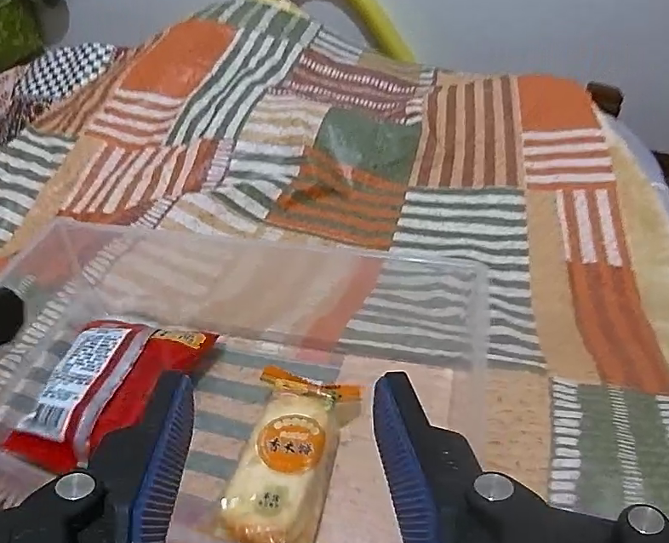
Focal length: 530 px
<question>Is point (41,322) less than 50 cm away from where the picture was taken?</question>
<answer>yep</answer>
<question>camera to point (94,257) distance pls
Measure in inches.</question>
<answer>11.7 in</answer>
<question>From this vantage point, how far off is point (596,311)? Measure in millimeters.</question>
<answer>365 mm</answer>
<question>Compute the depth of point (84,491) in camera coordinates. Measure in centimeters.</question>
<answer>6.9 cm</answer>
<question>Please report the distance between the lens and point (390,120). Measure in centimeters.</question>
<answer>59.7 cm</answer>
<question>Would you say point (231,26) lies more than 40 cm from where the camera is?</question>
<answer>yep</answer>
